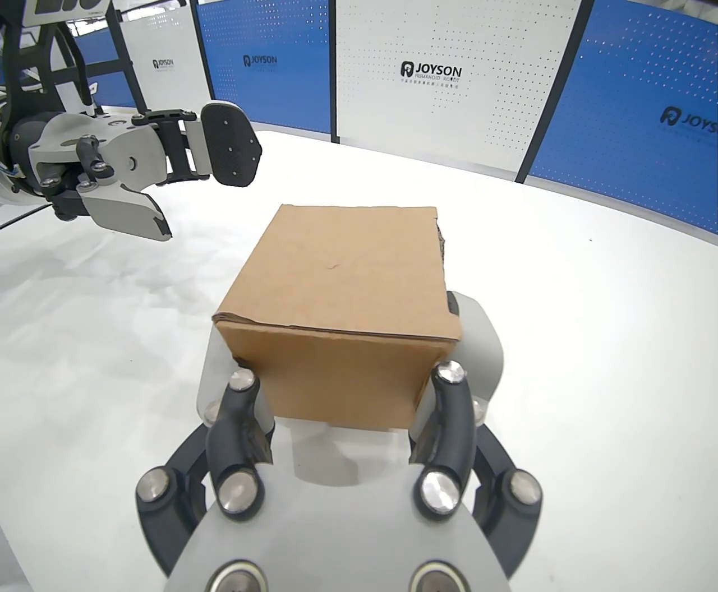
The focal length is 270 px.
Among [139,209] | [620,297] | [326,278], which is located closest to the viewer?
[326,278]

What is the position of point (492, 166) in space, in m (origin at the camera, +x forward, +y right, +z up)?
(1.849, 1.036, 0.946)

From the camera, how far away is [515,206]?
36.3cm

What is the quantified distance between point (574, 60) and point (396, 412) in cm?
213.2

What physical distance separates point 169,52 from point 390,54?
6.458ft

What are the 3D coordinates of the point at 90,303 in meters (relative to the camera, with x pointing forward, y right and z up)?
(0.227, -0.217, -0.002)

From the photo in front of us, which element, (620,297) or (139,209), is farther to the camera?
(620,297)

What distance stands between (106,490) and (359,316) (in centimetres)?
16.4

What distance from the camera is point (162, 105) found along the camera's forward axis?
8.548 ft

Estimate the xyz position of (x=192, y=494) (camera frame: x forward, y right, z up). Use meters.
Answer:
(0.078, -0.044, -0.055)

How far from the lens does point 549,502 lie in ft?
0.450

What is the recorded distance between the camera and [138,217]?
138 mm

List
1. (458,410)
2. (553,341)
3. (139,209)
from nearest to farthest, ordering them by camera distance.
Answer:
(458,410) < (139,209) < (553,341)

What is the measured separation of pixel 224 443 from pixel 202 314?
172 mm

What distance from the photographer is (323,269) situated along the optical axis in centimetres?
10.8

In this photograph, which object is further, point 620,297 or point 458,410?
point 620,297

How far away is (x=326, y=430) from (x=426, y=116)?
87.95 inches

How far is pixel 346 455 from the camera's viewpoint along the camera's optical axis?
0.152 m

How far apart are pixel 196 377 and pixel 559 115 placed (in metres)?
2.173

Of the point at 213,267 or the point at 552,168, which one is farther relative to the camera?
the point at 552,168

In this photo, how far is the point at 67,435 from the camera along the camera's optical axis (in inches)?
6.07

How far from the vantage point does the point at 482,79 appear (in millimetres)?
1552

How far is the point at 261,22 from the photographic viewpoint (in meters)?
1.767
